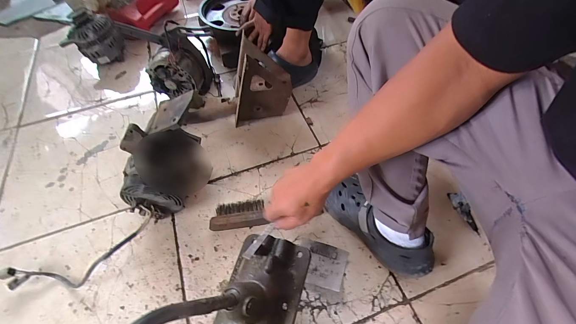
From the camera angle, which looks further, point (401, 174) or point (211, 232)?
point (211, 232)

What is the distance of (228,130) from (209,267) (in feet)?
1.206

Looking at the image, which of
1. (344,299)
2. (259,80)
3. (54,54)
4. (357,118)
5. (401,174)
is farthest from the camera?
(54,54)

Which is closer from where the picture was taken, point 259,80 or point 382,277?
point 382,277

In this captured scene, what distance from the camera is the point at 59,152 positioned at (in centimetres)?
77.0

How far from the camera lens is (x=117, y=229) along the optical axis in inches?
25.16

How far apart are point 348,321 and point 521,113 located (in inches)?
17.18

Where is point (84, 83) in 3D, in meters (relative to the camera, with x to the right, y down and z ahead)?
(-0.736, -0.283, 1.014)

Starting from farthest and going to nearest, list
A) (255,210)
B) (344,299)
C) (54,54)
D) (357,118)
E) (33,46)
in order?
(33,46), (54,54), (255,210), (344,299), (357,118)

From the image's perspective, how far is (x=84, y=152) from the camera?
770 millimetres

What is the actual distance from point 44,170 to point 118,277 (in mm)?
394

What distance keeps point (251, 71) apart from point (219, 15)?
492 mm

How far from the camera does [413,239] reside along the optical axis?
509 mm

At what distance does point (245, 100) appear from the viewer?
707 millimetres

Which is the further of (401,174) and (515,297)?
(401,174)

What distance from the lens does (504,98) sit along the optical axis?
0.993 feet

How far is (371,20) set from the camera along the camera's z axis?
0.340 meters

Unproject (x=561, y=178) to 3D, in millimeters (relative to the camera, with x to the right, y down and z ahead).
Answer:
(251, 15, 257)

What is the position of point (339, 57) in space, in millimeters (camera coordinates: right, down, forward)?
(176, -356, 957)

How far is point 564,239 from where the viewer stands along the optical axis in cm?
22.5

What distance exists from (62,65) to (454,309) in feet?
4.300

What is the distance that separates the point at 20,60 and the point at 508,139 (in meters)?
1.624

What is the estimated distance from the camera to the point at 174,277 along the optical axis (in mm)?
573
